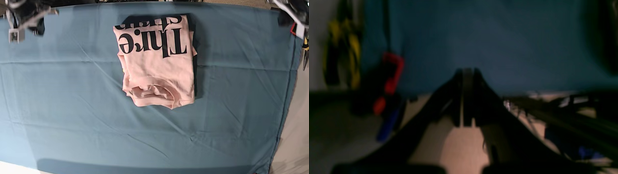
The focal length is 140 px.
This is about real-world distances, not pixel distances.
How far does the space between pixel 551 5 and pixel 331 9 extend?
1.116 ft

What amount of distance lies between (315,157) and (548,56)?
1.410 ft

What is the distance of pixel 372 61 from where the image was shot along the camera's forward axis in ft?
0.688

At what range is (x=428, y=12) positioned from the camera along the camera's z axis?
21.5 cm

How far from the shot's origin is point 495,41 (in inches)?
8.41

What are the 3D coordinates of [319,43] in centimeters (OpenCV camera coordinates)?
(-22.5, -6.7, 21.9)

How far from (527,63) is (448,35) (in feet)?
0.433

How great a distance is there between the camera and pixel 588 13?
0.206 meters

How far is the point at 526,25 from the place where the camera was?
21.1 cm

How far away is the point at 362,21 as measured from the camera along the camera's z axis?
0.694ft

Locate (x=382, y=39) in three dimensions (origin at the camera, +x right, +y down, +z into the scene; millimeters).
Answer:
(-125, -73, 217)

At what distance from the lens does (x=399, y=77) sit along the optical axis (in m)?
0.219

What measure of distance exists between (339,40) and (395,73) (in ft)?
0.298

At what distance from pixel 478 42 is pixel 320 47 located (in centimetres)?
24.7

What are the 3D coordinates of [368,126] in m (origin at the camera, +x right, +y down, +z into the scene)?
(-0.160, 0.066, 0.235)

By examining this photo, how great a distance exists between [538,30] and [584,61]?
0.089 metres

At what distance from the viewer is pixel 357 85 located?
0.208m

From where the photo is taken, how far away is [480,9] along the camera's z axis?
213 millimetres
